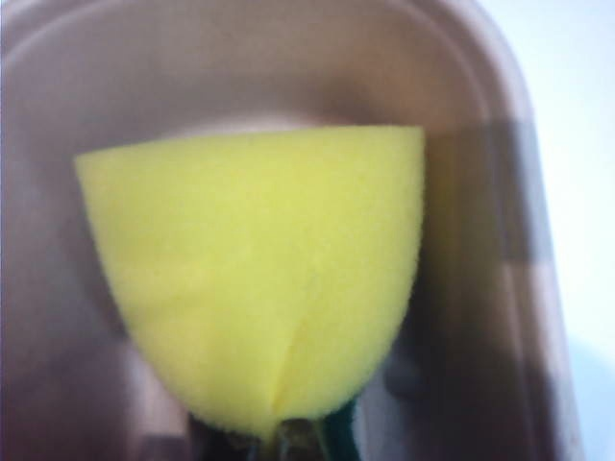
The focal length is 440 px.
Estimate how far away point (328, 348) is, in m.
0.08
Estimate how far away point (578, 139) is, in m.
0.12
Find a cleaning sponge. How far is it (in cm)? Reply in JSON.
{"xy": [259, 288], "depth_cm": 8.0}
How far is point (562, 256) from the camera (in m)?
0.12
